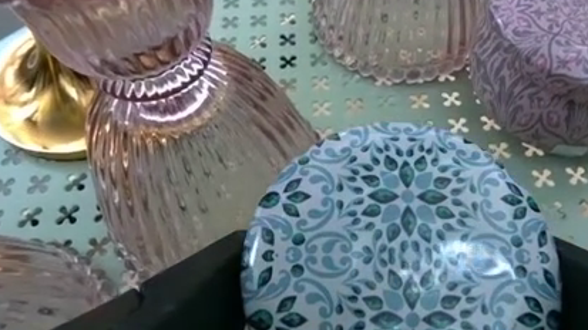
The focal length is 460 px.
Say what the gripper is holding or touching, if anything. A round item with a blue floral pattern
I'm trying to tell which is farther from the camera, the blue patterned lid at <403, 286> or the point at <571, 64>. The point at <571, 64>
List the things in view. A round item with a blue floral pattern, ribbed pink glassware, a purple patterned container, a shiny gold base and a pale green perforated surface, with dark gripper fingers at the edge.
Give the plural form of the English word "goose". Geese
the depth at the point at <375, 216>? 8.3cm
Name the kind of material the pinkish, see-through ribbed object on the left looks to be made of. Glass
